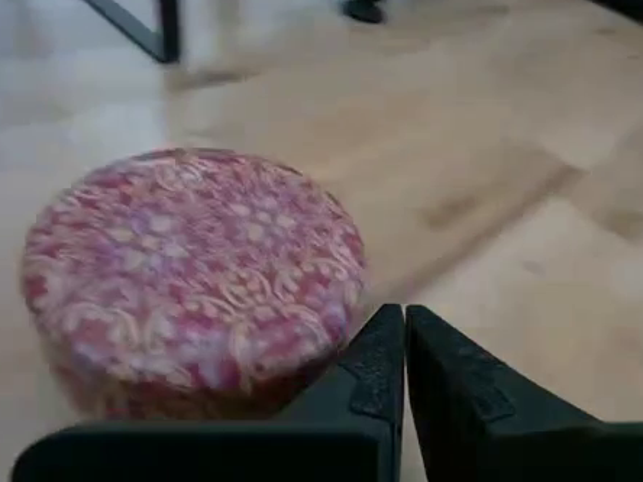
distance from camera to pixel column 325, row 197? -> 11.1 cm
distance from camera to pixel column 626, row 374? -> 13.2 cm
distance from camera to the small round pink patterned tin @ column 194, row 291? -> 8.7 cm
distance from camera to pixel column 354, row 119? -> 20.6 cm
distance from camera to pixel column 455, row 340? -> 8.2 cm
distance from camera to pixel column 187, row 22? -> 24.6 cm
What is the depth value of pixel column 123, row 29? -> 22.7 cm
